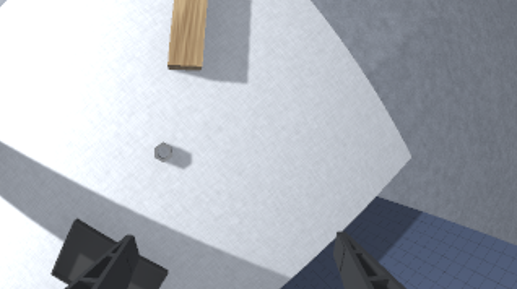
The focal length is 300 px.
1. What about the tray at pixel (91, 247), within 19 centimetres of the jaw tips?
no
2. The nut: how far in front of the fingers, along the direction the hand points? Round it.
Estimated 27 centimetres.
3. Where do I need to move, side to side and up and down, to be pointing at the block? Round it.
Move 8 centimetres to the left and 13 centimetres up to align with the block.
4. Should the hand be moved left or right to match up with the nut?
The answer is left.
5. Find the left/right offset of point (132, 49) relative to the tips of the gripper. Round it.
For point (132, 49): 17 centimetres to the left.
